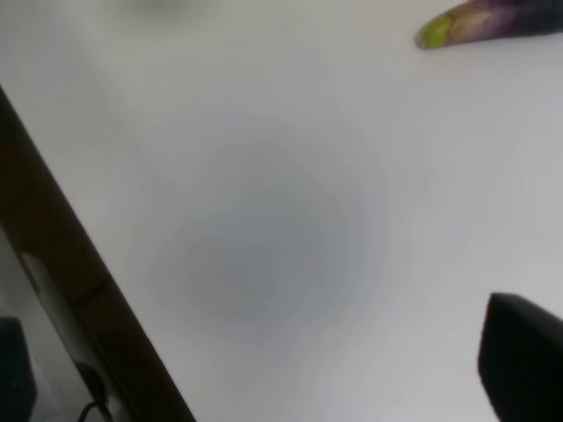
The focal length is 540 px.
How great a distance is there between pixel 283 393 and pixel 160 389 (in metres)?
0.08

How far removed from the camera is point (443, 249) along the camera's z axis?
36.6 cm

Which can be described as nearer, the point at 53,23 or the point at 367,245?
the point at 367,245

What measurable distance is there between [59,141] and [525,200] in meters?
0.35

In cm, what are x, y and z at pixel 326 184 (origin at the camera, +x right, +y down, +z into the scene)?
(2.9, -2.8, 39.7)

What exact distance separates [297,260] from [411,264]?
0.08 metres

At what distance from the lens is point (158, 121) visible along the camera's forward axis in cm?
42.5

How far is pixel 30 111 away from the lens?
1.418 feet

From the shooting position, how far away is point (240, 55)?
0.45m

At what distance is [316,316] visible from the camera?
352 millimetres

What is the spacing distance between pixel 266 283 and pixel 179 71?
7.82 inches

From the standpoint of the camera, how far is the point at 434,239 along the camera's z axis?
0.37 metres

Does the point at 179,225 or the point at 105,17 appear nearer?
the point at 179,225

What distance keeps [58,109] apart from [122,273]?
155 mm

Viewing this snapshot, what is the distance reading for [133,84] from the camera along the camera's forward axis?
0.44 m

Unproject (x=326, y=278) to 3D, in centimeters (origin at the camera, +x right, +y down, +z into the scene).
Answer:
(2.7, 3.8, 36.4)

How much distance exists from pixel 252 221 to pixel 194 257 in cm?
4.8

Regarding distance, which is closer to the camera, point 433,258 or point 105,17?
point 433,258

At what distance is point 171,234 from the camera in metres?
0.38

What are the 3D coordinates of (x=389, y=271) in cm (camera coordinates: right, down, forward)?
(6.9, 3.3, 36.2)

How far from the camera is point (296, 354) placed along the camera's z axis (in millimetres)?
341
